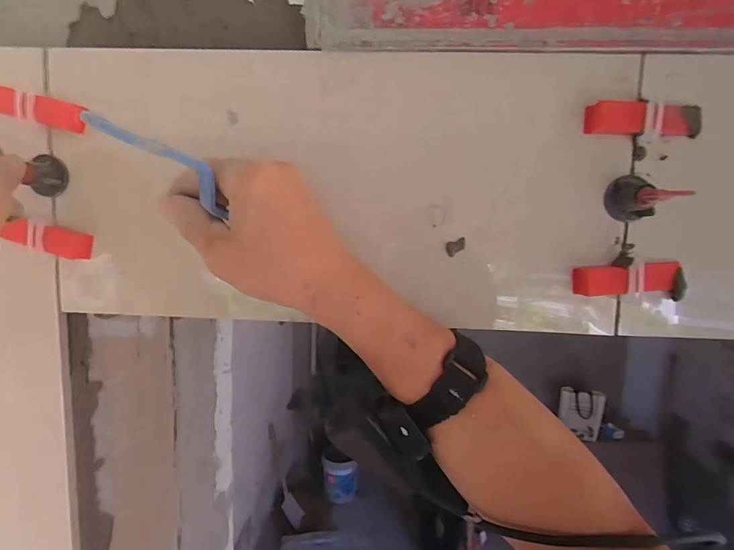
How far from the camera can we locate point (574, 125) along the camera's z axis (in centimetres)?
30.0

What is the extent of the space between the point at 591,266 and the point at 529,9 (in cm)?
18.6

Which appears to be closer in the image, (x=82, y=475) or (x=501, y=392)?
(x=501, y=392)

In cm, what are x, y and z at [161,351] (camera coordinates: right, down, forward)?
(-24.5, 9.1, 49.5)

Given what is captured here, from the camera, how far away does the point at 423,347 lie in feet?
0.810

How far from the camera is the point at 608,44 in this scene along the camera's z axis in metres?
0.290

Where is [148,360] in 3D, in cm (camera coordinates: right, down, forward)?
(-24.6, 9.6, 46.8)

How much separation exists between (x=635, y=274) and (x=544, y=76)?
0.155 meters

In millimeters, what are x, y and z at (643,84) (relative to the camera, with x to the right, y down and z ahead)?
(194, -134, 292)

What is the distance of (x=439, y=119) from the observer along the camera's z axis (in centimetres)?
30.5

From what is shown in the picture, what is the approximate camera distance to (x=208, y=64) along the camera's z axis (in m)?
0.305

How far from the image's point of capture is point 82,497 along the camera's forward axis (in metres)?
0.371

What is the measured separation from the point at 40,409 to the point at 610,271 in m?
0.461

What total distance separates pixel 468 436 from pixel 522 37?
27.1 centimetres

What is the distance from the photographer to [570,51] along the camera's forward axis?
29.1 centimetres

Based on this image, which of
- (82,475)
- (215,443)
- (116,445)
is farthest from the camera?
(215,443)

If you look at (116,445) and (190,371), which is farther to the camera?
(190,371)

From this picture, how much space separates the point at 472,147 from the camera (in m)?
0.308

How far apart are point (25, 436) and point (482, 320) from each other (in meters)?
0.391

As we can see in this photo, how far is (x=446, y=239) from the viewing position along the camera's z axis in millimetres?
321

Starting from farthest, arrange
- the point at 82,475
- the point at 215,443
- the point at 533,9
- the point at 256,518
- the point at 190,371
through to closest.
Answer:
the point at 256,518
the point at 215,443
the point at 190,371
the point at 82,475
the point at 533,9

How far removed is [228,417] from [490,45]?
2.082 ft

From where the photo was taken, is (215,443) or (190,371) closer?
(190,371)
